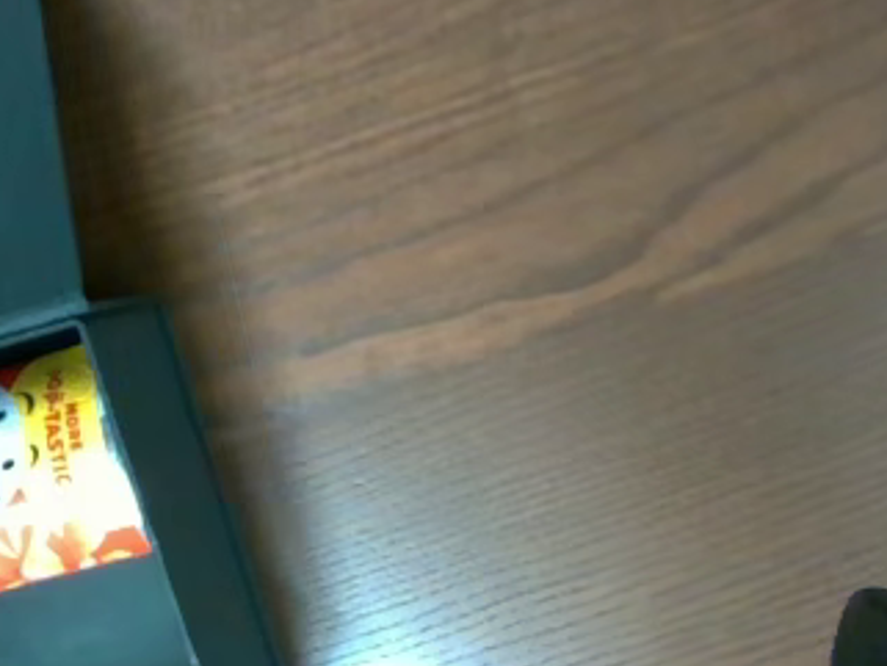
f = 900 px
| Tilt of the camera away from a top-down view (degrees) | 7 |
